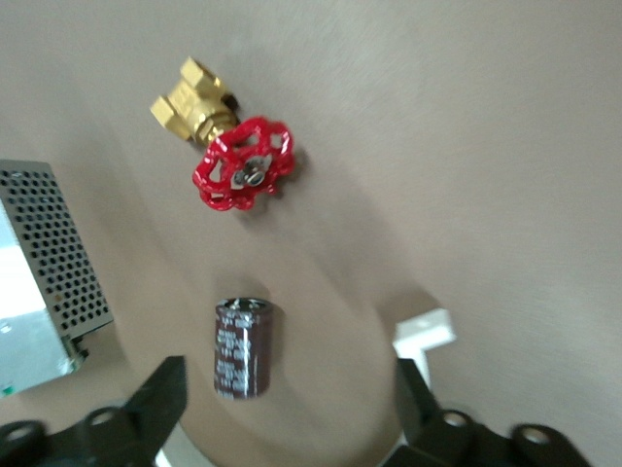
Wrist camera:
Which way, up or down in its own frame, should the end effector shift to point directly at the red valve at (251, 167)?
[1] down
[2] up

[2] up

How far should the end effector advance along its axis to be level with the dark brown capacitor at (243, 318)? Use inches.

0.7 in

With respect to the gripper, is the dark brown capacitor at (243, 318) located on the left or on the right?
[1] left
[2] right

[1] left

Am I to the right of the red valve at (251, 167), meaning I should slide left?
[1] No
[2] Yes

[2] Yes

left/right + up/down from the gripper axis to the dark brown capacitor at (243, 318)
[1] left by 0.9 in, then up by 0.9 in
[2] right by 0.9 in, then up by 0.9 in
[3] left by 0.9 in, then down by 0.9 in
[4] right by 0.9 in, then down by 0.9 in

[1] left by 0.9 in, then up by 0.9 in

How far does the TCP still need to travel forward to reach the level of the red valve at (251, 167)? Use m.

0.011 m

